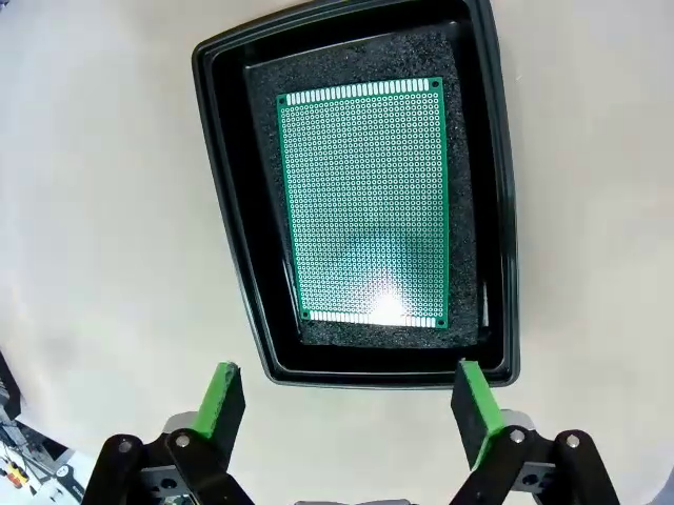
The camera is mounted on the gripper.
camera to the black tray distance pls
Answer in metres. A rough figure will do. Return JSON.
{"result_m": 0.15}
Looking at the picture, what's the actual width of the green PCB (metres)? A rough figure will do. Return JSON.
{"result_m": 0.08}
